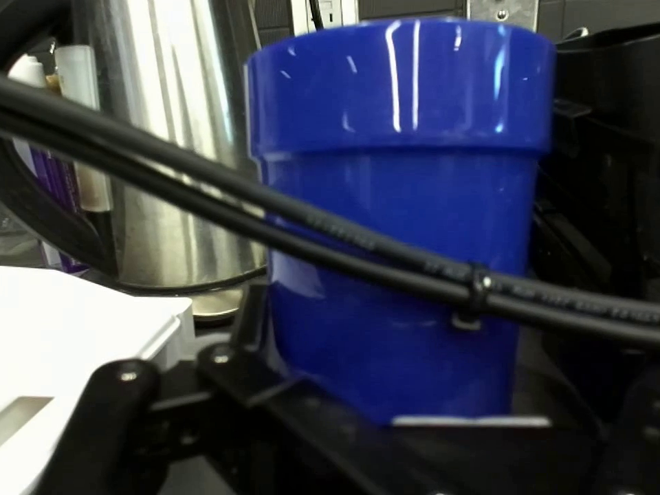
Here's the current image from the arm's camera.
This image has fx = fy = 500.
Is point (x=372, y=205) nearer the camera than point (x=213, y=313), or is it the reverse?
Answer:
Of point (x=213, y=313) and point (x=372, y=205), the one nearer the lens is point (x=372, y=205).
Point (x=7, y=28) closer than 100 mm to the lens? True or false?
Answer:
false
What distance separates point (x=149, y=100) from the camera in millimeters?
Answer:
The distance from the camera to point (x=149, y=100) is 319 mm.
